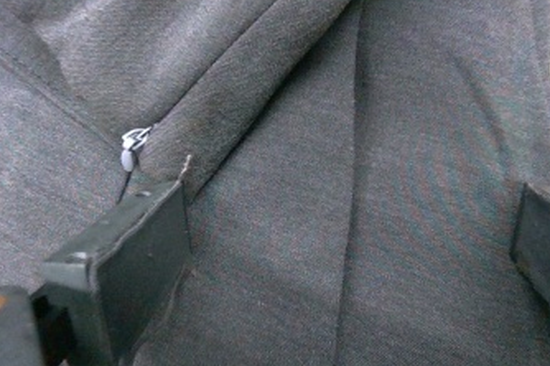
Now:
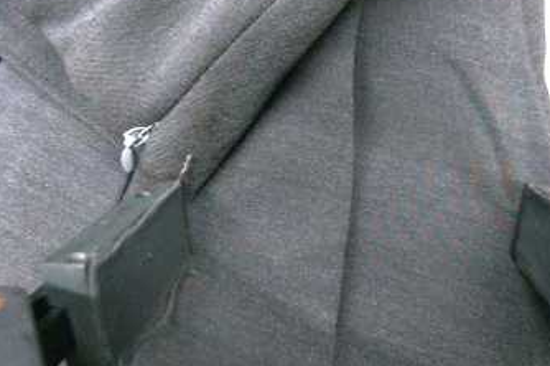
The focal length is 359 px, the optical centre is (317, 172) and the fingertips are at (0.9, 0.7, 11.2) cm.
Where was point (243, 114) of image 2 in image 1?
[177, 236]
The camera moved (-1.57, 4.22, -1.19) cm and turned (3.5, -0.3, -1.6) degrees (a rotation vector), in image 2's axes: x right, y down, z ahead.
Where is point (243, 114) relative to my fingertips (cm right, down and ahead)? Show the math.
Match in image 1: (177, 236)
Lens distortion: small
Corrected for the turn = (177, 236) rotated by (-3.5, 0.3, 1.6) degrees = (175, 255)
Shift in y = 255 - 114 = 141 px
Pixels from centre = 255 - 172 = 83 px
Depth = (focal length × move down - pixels from centre × move ahead) / shift = (359 × 4.22 - 83 × (-1.19)) / 141 = (1514.98 - (-98.77)) / 141 = 1613.75 / 141 = 11.4 cm
Right of the camera = (x - centre x) × depth / focal length = (243 - 317) × 11.4 / 359 = -2.3 cm
Down from the camera = (y - centre y) × depth / focal length = (114 - 172) × 11.4 / 359 = -1.8 cm
From the fingertips = (right, down, depth) - fingertips = (-2.3, -1.8, 11.4) - (0.9, 0.7, 11.2) = (-3.2, -2.5, 0.2) cm
Between the fingers? no
